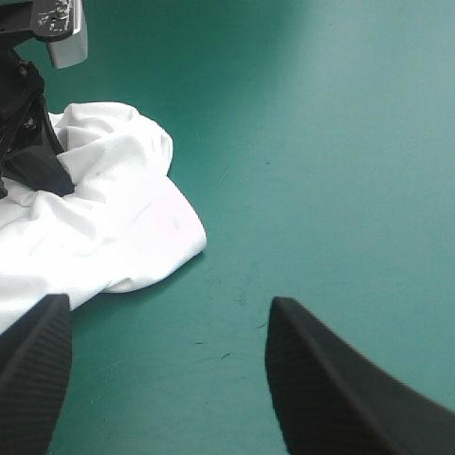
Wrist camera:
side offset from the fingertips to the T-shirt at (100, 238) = 49 millimeters left
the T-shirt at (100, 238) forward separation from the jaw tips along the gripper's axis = 209 millimeters
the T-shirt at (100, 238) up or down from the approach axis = down
